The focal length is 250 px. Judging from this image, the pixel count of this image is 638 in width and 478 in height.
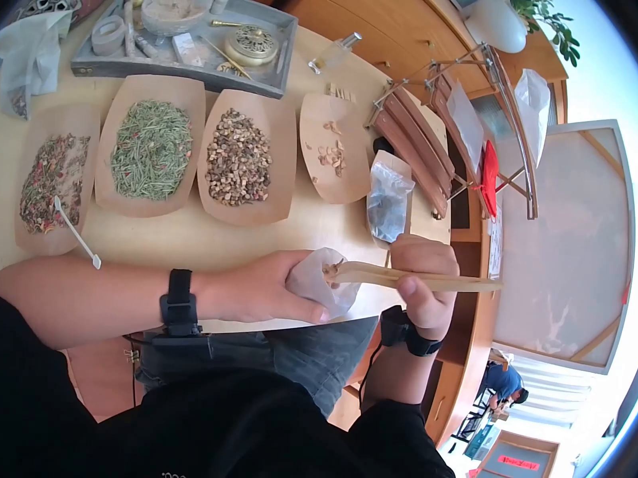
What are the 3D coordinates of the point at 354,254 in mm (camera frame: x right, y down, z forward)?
(60, 25, 405)

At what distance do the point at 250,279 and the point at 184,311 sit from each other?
0.073m

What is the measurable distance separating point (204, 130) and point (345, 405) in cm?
61.7

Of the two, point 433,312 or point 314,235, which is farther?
point 314,235

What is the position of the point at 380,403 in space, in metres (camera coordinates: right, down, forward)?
(0.110, 0.283, 0.343)

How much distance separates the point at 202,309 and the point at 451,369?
0.947 m

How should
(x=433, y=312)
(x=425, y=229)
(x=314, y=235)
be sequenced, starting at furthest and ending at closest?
(x=425, y=229), (x=314, y=235), (x=433, y=312)

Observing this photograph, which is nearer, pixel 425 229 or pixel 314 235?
pixel 314 235

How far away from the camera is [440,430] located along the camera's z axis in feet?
2.395

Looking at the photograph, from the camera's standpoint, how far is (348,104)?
0.383 metres

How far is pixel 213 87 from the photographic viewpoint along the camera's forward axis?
9.66 inches

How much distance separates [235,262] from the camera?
0.933 feet

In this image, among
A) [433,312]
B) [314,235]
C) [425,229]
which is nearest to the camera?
[433,312]

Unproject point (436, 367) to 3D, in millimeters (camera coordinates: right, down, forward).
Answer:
(484, 516, 809)

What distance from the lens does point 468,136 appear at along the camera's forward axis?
0.314 metres

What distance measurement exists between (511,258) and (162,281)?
49.59 inches

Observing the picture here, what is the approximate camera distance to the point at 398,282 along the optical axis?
20.3 centimetres

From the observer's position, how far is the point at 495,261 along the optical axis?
76.5 centimetres

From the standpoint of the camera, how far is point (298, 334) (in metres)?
0.549

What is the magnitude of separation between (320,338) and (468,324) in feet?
1.789

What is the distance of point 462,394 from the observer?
29.17 inches

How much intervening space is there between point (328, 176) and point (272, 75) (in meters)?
0.180
